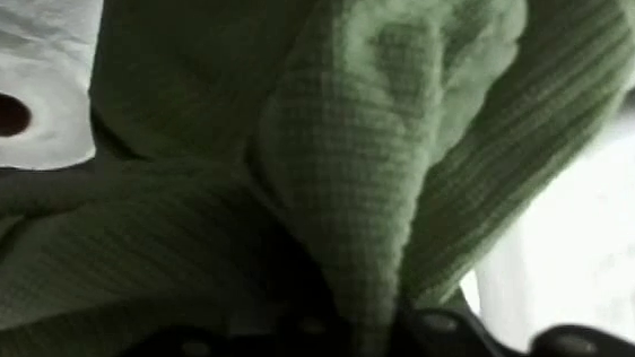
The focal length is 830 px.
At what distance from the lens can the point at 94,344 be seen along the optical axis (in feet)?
0.506

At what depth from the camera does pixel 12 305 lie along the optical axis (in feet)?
0.482

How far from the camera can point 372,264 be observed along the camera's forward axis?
0.138 meters

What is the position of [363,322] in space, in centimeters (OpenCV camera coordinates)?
(0.7, 2.4, 13.9)

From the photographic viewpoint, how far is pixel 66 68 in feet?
1.166

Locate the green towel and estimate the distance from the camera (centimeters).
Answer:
(346, 43), 13.9 centimeters

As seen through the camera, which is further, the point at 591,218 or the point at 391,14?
the point at 591,218

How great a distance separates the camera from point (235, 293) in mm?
151

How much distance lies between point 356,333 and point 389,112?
37 mm

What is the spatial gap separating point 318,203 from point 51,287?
0.052 metres

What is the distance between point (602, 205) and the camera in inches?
39.49

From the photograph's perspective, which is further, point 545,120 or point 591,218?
point 591,218

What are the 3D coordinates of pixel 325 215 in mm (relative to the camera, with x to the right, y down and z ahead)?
(1, 6, 137)

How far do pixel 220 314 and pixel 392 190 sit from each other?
0.127 ft

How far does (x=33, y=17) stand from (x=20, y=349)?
0.223 metres

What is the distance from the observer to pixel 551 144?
16.4 cm

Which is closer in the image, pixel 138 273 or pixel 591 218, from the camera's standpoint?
pixel 138 273

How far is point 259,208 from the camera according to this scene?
0.152 meters
